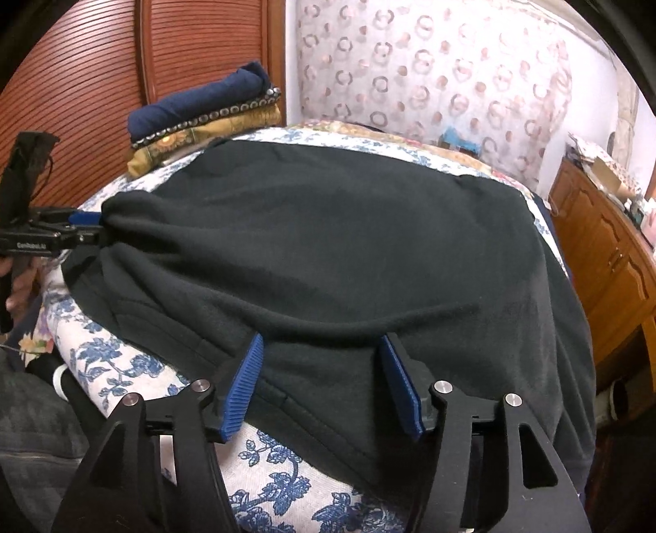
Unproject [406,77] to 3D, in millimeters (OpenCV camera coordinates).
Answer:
(669, -1517, 1459)

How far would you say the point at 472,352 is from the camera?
0.108 m

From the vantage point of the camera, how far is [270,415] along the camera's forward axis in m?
0.105

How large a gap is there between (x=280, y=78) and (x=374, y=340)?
241.7 cm

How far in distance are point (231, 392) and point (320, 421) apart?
5.1 centimetres

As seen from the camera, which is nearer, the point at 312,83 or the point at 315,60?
the point at 315,60

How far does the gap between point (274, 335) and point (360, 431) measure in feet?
0.209

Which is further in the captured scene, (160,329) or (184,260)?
(184,260)

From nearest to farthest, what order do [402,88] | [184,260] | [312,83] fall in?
[184,260]
[402,88]
[312,83]

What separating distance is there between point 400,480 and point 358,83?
2306 millimetres

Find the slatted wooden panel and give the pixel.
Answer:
[82, 69]

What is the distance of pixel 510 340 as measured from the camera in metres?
0.108

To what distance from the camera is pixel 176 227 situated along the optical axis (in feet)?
0.544

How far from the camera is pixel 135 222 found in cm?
16.8

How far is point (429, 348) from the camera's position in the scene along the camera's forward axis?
4.57 inches

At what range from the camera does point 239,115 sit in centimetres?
39.0

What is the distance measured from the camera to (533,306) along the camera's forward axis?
0.392 feet

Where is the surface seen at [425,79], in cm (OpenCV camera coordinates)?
(80.9, -148.1, 140.4)
